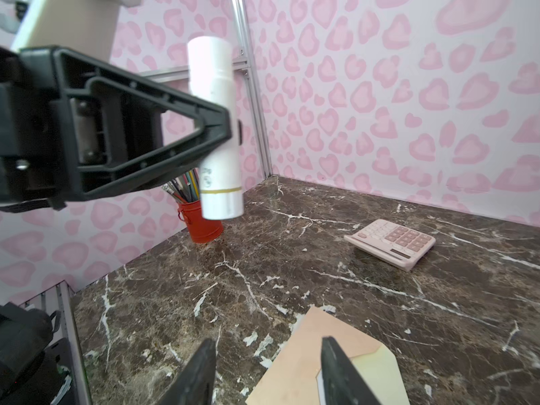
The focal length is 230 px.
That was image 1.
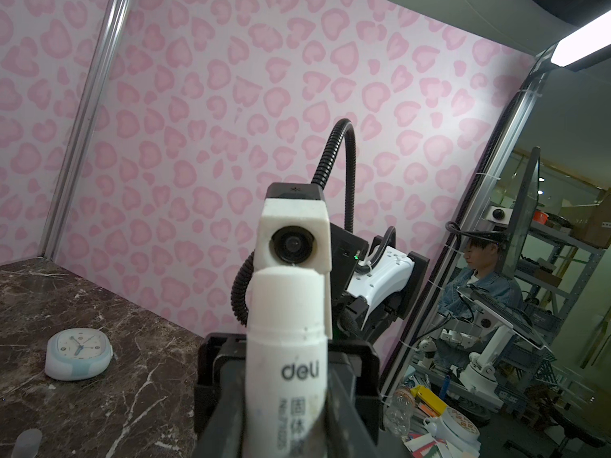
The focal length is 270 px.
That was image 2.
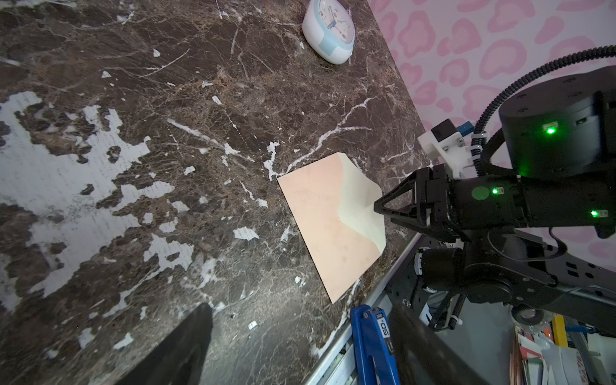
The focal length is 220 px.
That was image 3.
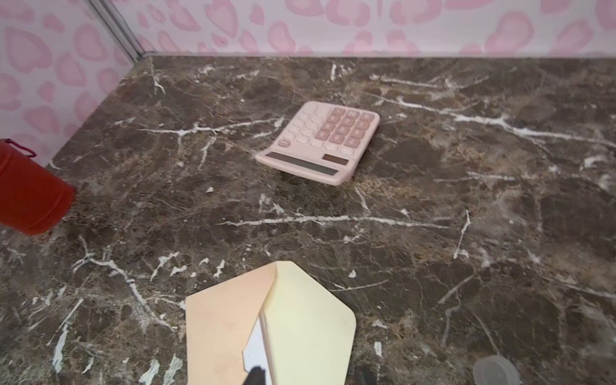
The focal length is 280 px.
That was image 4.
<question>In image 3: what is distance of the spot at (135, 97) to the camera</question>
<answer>20.3 cm</answer>
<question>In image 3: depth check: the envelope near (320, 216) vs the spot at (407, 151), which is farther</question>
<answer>The spot at (407, 151)</answer>
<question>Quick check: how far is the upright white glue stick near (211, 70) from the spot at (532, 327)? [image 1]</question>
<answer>47.2 cm</answer>
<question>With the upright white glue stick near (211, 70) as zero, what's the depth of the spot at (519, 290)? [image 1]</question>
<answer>22.9 cm</answer>
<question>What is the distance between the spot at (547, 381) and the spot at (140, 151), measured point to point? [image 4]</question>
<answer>57.9 cm</answer>
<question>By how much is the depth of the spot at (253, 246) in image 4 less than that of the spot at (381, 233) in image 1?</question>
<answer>13.7 cm</answer>
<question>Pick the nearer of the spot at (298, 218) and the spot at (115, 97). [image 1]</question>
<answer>The spot at (115, 97)</answer>
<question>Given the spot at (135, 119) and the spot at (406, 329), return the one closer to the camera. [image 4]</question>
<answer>The spot at (406, 329)</answer>
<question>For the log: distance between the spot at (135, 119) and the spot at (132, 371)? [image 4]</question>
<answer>41.5 cm</answer>
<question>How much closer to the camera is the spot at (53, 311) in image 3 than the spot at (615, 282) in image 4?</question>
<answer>9.8 cm</answer>
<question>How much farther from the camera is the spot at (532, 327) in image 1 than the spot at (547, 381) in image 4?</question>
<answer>8.3 cm</answer>
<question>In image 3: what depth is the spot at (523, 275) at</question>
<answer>24.1 cm</answer>
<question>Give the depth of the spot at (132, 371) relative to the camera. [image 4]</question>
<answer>29.3 cm</answer>
